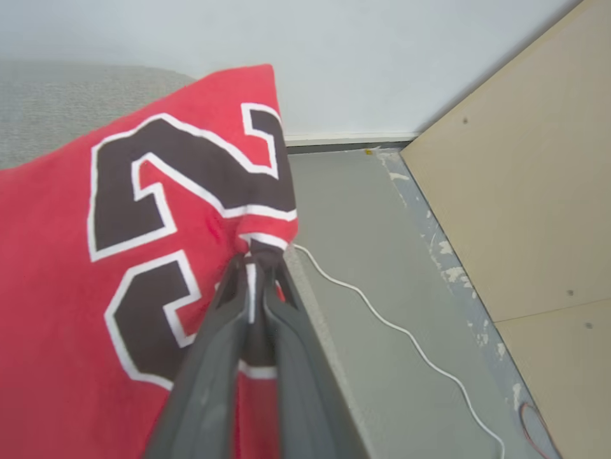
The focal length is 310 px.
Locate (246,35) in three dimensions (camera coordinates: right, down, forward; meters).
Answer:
(-0.084, -0.272, 0.444)

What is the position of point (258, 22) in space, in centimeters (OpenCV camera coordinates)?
(-6.5, -28.3, 43.6)

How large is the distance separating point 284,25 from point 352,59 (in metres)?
0.16

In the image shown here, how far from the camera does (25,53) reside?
32.7cm

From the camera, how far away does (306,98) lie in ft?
2.00

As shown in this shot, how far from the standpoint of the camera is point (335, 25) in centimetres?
49.5

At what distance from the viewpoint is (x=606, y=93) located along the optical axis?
604mm

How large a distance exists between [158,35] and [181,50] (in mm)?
35

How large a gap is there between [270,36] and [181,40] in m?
0.13

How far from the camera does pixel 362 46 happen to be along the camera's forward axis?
1.824ft

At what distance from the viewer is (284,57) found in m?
0.50

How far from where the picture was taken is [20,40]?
31.5 centimetres

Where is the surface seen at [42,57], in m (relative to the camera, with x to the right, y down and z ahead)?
(-0.313, -0.208, 0.338)

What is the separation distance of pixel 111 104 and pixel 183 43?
0.636ft

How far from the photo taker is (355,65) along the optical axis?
0.59 meters

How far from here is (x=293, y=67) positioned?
53.0 cm

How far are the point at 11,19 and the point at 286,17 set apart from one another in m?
0.33
